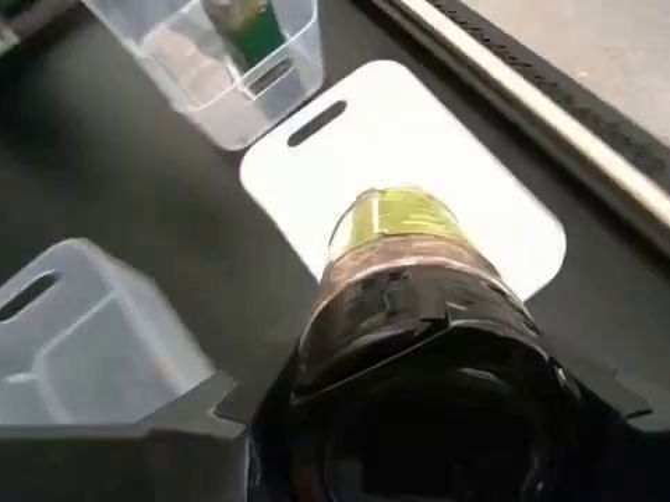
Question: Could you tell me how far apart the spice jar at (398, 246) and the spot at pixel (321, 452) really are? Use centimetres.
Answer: About 4.1 cm, straight-line.

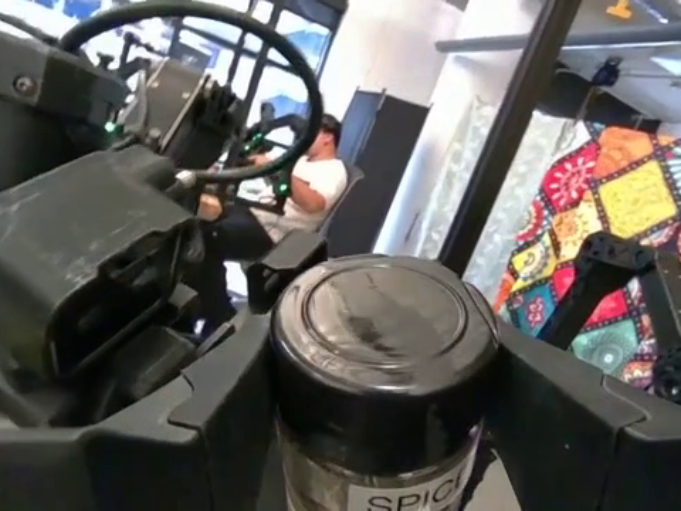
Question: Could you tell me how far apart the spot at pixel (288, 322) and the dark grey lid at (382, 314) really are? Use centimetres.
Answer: About 1.9 cm, straight-line.

